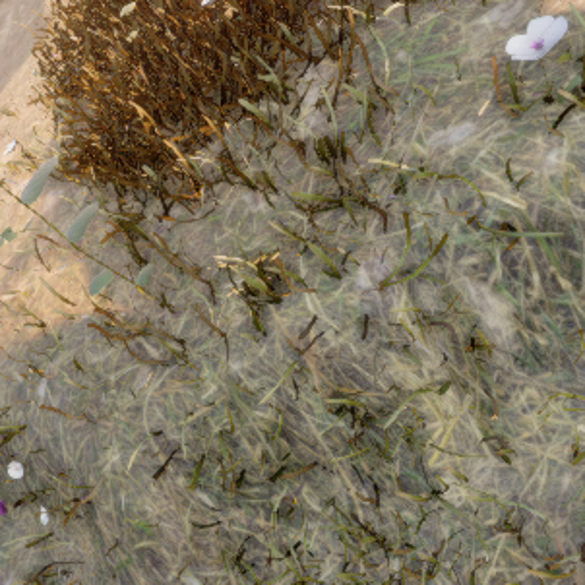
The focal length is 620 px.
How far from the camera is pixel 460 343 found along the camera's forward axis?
3329mm

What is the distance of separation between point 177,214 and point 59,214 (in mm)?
1750

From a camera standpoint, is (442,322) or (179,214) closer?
(442,322)

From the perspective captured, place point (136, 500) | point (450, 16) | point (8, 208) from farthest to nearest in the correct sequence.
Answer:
point (8, 208) > point (450, 16) > point (136, 500)

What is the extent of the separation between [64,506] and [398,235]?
299 centimetres

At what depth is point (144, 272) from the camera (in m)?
3.70

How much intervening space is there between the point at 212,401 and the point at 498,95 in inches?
84.3

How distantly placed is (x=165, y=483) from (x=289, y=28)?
332 centimetres

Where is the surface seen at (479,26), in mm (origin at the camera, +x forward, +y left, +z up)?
(3870, -1064, 1529)

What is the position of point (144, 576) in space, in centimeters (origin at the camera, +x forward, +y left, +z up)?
(391, 99, -189)

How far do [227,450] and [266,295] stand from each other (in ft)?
3.02

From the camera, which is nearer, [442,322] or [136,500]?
[442,322]

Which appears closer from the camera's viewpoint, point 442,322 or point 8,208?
point 442,322

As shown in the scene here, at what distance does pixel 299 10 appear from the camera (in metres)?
4.76

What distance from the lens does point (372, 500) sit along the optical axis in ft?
11.0

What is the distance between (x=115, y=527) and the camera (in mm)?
3840

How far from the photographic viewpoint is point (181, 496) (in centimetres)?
362

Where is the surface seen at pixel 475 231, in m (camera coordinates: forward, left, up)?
(3.15, -0.88, 0.28)

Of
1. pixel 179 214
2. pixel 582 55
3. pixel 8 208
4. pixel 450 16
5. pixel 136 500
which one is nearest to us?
pixel 582 55

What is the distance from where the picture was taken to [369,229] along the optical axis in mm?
3399

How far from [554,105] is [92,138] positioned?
3955 millimetres

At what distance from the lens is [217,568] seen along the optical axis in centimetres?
378

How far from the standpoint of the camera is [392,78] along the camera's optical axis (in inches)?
160
